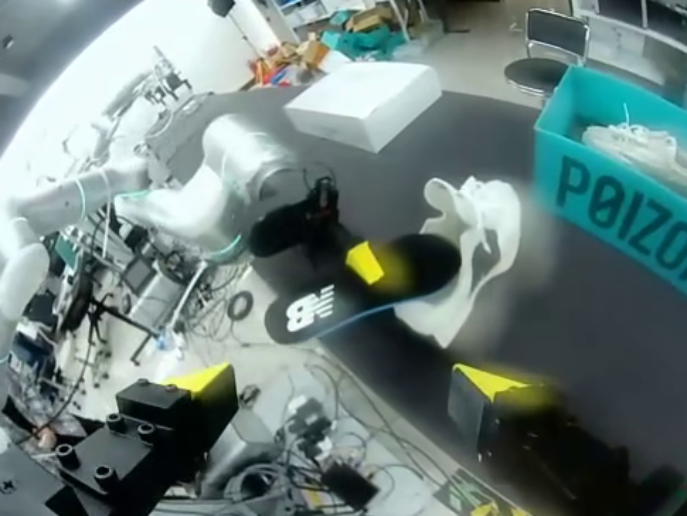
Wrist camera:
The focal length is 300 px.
Operator: I want to know how far pixel (482, 295) is from the camera. In meters, please. Tell me briefly.
Robot: The camera's distance to pixel (482, 295) comes out to 0.40m.
Operator: From where this photo was taken, how far away is pixel (136, 247) in meters? Tell me briefly.
Robot: Pixel (136, 247) lies at roughly 2.11m from the camera.
Operator: Can you tell how far pixel (424, 159) is from the camera in meters? Use a full sentence.
Robot: Relative to the camera, pixel (424, 159) sits at a depth of 0.60m.
Operator: Tell me the distance from the viewpoint to pixel (302, 365). In meters, please. Tell me briefly.
Robot: Pixel (302, 365) appears at a camera distance of 1.29m.
Operator: is pixel (210, 272) more distant from the lens than pixel (468, 54)
Yes or no?
Robot: No.
